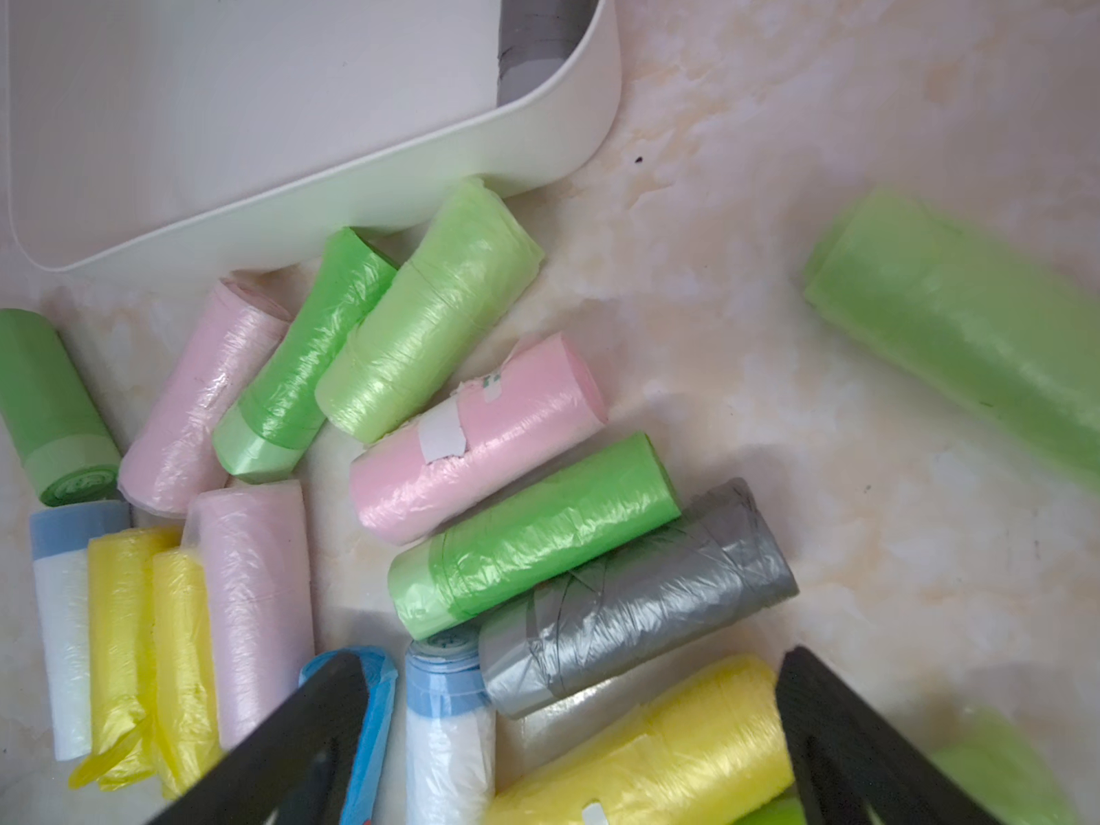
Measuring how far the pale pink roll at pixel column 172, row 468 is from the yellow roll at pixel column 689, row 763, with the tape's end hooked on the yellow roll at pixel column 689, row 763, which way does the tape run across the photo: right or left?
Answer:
left
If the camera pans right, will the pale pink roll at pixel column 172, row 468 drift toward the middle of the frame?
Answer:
no
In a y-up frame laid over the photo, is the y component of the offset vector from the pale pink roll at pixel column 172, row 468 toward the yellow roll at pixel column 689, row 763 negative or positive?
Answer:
negative
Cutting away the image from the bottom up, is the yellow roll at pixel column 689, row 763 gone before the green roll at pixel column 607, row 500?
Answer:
yes
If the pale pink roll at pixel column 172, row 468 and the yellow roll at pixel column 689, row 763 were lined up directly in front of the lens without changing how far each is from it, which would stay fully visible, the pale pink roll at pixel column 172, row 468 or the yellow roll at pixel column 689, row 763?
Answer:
the yellow roll
